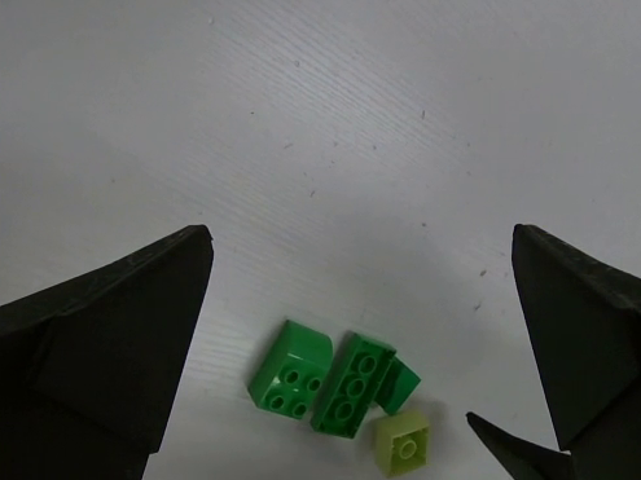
the lego seen at (286, 383) width, estimated (centimetres):
3.6
the lego seen at (286, 383) depth from viewpoint (centimetres):
28.1
